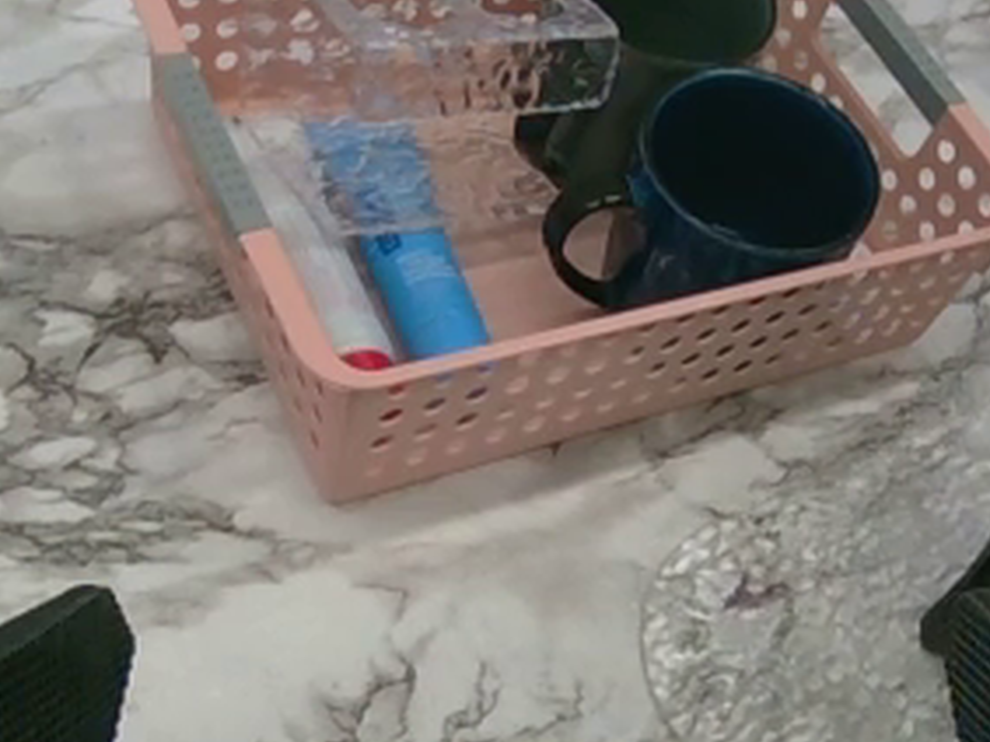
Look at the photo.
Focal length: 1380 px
After spinning the image a half circle, would the navy mug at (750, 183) lie right or left of centre?
Left
Would a gripper entering from the right border of the photo reach the navy mug sooner than one entering from the left border?
Yes
